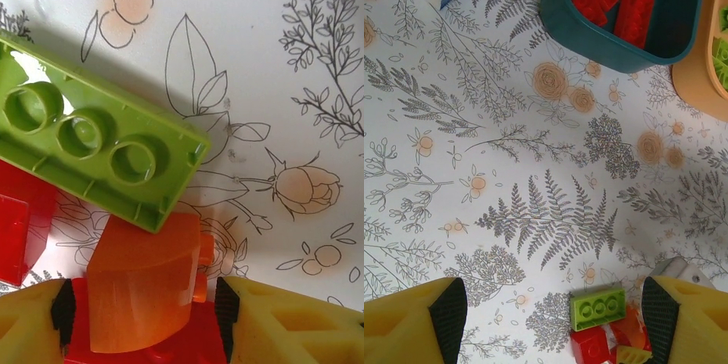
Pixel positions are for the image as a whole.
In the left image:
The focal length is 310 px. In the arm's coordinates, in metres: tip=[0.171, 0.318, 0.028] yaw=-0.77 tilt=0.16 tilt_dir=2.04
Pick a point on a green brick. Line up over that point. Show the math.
Green brick: at (81, 129)
Spot straight below the gripper: (145, 292)
Offset right in the image ≈ -0.019 m
Offset up in the image ≈ 0.048 m
Image right, in the arm's axes = (cos(yaw), sin(yaw)) = (cos(-0.77), sin(-0.77)) = (0.718, -0.696)
Image up, in the arm's axes = (-sin(yaw), cos(yaw)) = (0.696, 0.718)
Move = offset right · image right + offset up · image up = -0.019 · (0.718, -0.696) + 0.048 · (0.696, 0.718) = (0.020, 0.048) m
New position = tip + move = (0.171, 0.318) + (0.020, 0.048) = (0.191, 0.366) m
Length of the move = √(0.020² + 0.048²) = 0.052 m
Lined up already (within 0.02 m)? 0.052 ≥ 0.02, so no
